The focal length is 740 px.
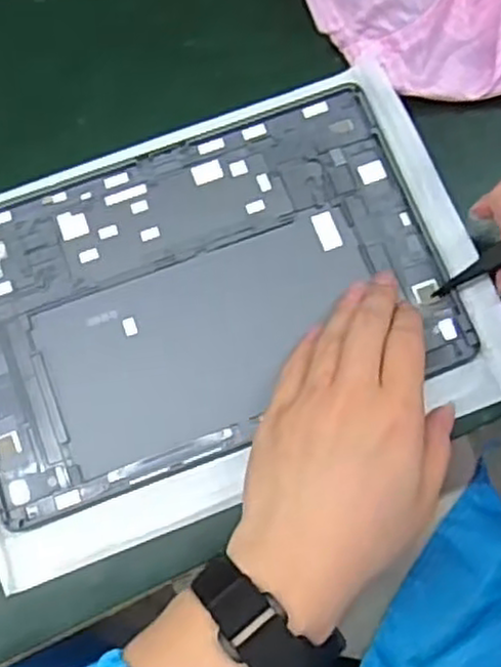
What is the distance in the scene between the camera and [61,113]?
420 millimetres

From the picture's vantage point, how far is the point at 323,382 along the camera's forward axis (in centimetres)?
34.1

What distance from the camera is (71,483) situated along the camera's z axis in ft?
1.198

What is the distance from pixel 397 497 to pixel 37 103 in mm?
292

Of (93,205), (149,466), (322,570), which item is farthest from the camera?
(93,205)

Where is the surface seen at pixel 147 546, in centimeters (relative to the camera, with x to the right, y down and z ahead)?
(-5.1, 10.5, 36.1)

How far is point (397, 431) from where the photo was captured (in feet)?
1.050

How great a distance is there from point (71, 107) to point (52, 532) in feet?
0.772

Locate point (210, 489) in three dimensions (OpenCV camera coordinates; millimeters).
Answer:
(-20, 78, 368)

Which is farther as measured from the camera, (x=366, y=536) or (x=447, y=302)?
(x=447, y=302)

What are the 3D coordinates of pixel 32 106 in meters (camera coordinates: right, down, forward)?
(-0.125, -0.130, 0.421)

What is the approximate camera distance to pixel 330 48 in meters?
0.431

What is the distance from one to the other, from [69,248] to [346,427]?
7.09 inches

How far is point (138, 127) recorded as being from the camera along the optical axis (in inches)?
16.47

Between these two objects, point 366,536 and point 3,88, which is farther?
point 3,88

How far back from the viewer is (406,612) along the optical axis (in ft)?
1.642

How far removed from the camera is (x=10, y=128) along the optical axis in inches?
16.42

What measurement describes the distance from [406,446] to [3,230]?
0.237 meters

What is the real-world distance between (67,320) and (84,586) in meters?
0.134

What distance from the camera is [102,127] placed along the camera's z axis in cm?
41.8

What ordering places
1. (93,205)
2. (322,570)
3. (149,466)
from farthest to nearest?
(93,205) > (149,466) > (322,570)

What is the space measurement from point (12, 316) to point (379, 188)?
0.687 feet

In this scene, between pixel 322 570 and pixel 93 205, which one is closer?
pixel 322 570
